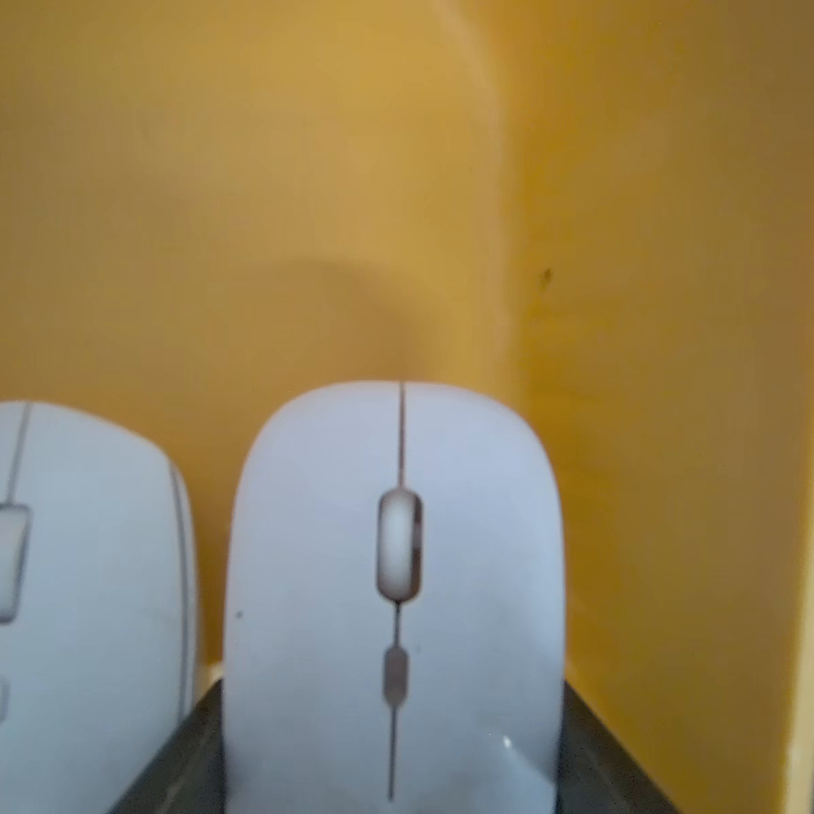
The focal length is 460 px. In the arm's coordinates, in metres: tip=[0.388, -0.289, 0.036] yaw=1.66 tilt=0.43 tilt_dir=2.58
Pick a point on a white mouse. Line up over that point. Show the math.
White mouse: at (397, 597)
Going straight down, the gripper lands at: (373, 685)
Gap right in the picture ≈ -0.002 m
Gap up in the picture ≈ 0.029 m
Picture right, in the arm's axes = (cos(yaw), sin(yaw)) = (cos(1.66), sin(1.66)) = (-0.089, 0.996)
Picture up, in the arm's axes = (-sin(yaw), cos(yaw)) = (-0.996, -0.089)
Move = gap right × picture right + gap up × picture up = -0.002 × (-0.089, 0.996) + 0.029 × (-0.996, -0.089) = (-0.029, -0.005) m
New position = tip + move = (0.388, -0.289) + (-0.029, -0.005) = (0.359, -0.294) m
Length of the move = √((-0.029)² + (-0.005)²) = 0.029 m
Lined up before the move (within 0.02 m)? 0.029 ≥ 0.02, so no
